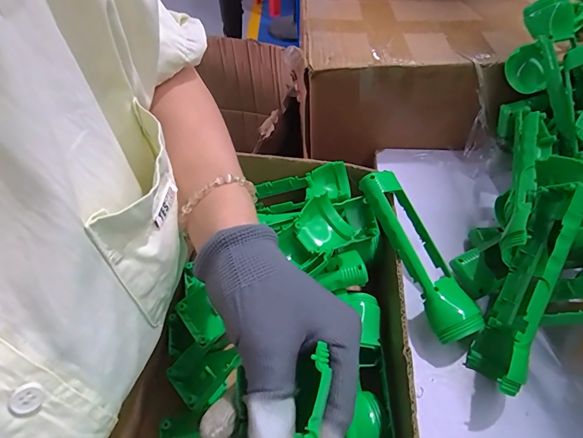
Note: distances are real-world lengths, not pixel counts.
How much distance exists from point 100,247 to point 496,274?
1.060ft

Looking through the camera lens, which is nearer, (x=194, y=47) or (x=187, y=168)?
(x=187, y=168)

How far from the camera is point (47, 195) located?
15.5cm

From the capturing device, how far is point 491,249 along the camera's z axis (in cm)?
34.6

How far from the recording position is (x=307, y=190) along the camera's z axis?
412 millimetres

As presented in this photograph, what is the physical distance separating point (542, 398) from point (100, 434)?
0.306m

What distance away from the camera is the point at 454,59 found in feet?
1.352

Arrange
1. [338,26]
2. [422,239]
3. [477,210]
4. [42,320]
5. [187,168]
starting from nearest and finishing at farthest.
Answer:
[42,320] → [187,168] → [422,239] → [477,210] → [338,26]

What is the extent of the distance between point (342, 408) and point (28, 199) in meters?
0.167

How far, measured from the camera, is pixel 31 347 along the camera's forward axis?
16.1 cm

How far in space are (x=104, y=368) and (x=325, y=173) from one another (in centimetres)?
28.4

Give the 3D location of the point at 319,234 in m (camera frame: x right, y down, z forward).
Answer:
(0.027, 0.015, 0.348)

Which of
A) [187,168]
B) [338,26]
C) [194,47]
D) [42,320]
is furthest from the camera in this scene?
[338,26]

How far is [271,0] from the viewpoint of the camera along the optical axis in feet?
7.545

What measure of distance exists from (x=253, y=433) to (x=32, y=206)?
0.134 m

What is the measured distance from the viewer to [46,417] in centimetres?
16.4

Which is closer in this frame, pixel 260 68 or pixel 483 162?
pixel 483 162

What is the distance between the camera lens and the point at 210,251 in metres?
0.210

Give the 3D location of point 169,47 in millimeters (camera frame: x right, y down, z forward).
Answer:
(-90, -128, 271)

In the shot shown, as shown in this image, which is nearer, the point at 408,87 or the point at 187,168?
the point at 187,168

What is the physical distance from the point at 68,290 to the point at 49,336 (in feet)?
0.065

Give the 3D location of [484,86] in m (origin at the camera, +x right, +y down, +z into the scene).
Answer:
(0.229, -0.156, 0.418)

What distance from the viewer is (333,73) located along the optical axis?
0.419m
